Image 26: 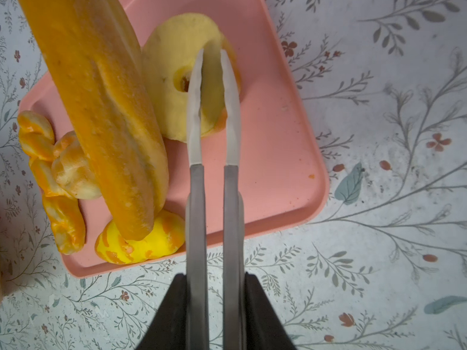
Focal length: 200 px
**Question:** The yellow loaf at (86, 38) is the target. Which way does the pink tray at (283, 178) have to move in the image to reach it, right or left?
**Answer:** Left.

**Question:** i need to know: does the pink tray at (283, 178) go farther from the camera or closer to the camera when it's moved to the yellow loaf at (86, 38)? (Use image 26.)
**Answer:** Closer.

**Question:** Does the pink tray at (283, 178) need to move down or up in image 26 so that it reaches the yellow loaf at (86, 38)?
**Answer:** Up.

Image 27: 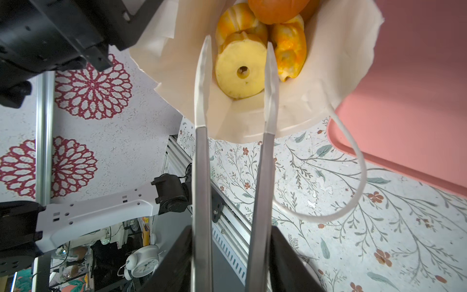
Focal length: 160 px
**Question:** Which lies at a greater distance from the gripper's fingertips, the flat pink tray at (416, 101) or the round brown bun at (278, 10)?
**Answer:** The flat pink tray.

